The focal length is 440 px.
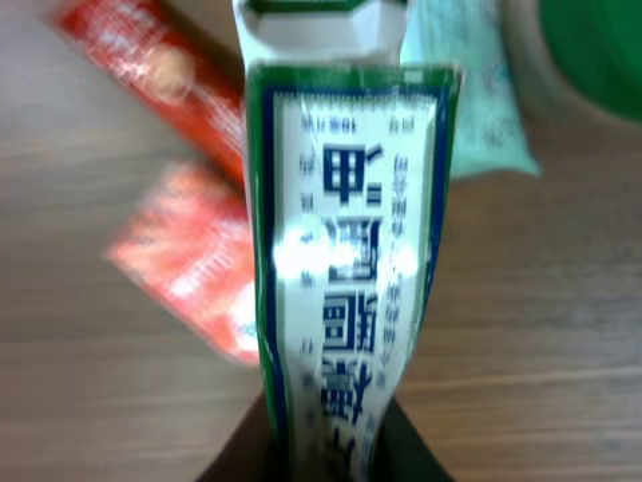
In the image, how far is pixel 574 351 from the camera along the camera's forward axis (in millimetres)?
179

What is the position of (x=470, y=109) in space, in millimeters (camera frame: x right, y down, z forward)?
(43, -38, 124)

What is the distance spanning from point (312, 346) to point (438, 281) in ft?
0.41

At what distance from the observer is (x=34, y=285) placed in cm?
20.6

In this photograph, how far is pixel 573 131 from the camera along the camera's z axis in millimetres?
155

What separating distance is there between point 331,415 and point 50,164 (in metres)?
0.18

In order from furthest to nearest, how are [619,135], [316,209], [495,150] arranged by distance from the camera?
[619,135], [495,150], [316,209]

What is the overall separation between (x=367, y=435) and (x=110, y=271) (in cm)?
16.6

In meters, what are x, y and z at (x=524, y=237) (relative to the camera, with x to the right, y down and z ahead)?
(0.080, -0.001, 0.168)

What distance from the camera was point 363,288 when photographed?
0.208ft

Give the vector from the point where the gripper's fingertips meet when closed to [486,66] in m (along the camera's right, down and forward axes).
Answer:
(0.044, -0.083, 0.024)

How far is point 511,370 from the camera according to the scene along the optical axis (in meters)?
0.18

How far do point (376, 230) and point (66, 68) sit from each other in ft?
0.56

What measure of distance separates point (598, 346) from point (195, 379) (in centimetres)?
17.9

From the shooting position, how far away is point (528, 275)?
6.79 inches

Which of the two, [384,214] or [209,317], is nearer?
[384,214]

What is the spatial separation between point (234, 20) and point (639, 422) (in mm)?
235

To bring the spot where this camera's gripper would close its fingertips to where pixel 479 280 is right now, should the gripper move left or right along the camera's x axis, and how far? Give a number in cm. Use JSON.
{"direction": "right", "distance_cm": 6.3}

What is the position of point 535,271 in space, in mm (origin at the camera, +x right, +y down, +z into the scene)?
(86, 12, 172)

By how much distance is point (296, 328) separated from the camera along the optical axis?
2.54 inches

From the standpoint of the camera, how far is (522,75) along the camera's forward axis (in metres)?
0.15

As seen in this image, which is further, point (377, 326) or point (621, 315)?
point (621, 315)

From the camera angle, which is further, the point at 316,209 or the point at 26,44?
the point at 26,44

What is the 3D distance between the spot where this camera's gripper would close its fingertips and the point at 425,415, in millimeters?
122

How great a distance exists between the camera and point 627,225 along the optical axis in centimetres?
16.2

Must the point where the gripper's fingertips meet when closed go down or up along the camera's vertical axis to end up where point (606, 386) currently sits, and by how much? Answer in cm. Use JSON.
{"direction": "down", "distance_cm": 2.7}

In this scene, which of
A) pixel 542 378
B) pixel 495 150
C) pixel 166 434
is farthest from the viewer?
pixel 166 434
